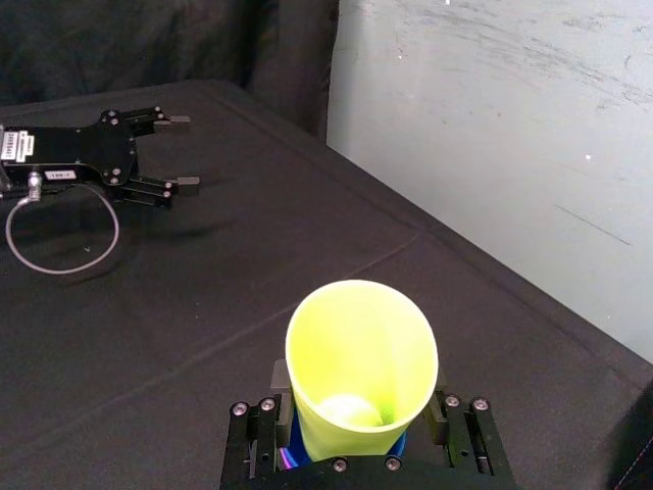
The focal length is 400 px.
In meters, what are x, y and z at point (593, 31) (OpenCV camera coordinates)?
(0.343, -0.288, 0.520)

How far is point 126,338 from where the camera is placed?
334mm

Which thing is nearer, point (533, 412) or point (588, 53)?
point (533, 412)

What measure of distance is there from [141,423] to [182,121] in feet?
0.89

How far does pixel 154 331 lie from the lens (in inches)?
13.45

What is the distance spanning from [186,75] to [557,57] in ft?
2.11

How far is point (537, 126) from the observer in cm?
61.9

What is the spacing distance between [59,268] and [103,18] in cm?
49.5

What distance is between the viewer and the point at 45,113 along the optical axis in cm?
62.6

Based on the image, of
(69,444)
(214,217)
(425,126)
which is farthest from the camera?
(425,126)

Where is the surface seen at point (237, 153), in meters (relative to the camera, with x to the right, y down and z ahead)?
(-0.136, -0.143, 0.585)

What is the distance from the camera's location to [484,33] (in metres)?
0.64

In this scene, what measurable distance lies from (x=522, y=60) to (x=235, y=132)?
0.46 metres

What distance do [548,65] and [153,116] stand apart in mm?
542

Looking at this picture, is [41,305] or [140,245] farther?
[140,245]

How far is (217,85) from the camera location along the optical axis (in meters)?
0.78

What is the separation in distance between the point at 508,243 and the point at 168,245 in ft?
1.93

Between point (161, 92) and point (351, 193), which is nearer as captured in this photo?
point (351, 193)

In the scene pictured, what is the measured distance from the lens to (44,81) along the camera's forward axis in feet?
2.21

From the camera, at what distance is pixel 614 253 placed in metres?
0.59

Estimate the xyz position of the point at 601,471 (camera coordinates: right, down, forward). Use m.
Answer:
(0.193, 0.157, 0.284)

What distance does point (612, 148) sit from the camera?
0.55m

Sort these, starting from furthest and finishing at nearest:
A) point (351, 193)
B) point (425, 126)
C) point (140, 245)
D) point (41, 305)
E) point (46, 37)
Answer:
1. point (425, 126)
2. point (46, 37)
3. point (351, 193)
4. point (140, 245)
5. point (41, 305)
